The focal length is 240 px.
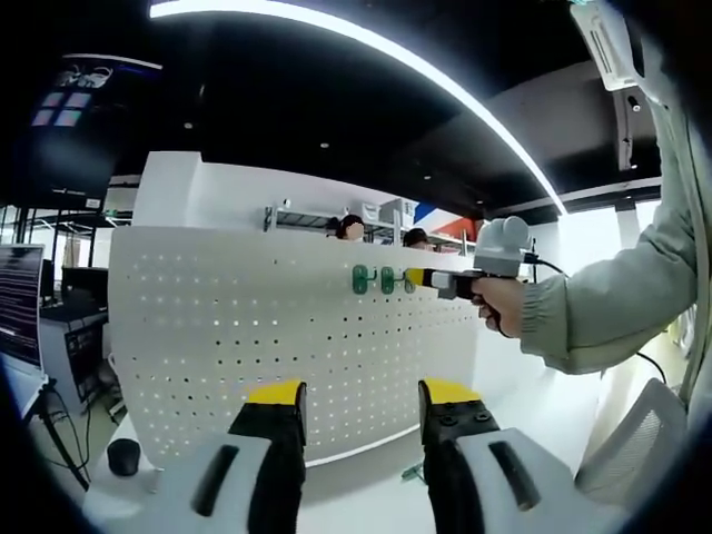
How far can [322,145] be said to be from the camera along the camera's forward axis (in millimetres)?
2536

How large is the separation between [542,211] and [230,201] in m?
6.07

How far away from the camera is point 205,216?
88.20 inches

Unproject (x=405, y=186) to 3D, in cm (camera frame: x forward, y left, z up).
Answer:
(357.3, -72.7, 137.6)

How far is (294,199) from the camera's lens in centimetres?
280.8

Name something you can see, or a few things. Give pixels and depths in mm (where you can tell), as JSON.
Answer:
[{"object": "white pegboard mounting plate", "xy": [279, 334], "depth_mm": 287}, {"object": "laptop", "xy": [16, 300]}, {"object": "white chair", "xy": [634, 444]}]

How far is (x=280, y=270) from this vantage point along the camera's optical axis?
29.2 cm

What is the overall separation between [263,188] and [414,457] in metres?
2.96

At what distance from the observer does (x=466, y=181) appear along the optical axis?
11.567 feet

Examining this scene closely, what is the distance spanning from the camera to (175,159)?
72.17 inches

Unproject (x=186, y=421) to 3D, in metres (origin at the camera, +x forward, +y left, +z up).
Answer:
(0.203, 0.235, -0.201)

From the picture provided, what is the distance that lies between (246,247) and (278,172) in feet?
9.46

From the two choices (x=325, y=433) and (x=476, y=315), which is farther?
(x=476, y=315)

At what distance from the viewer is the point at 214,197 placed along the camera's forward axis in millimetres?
2296

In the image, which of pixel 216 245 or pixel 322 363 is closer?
pixel 216 245

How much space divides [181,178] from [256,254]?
8.673 feet

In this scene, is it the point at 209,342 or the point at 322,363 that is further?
the point at 322,363

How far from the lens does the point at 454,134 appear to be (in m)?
2.44
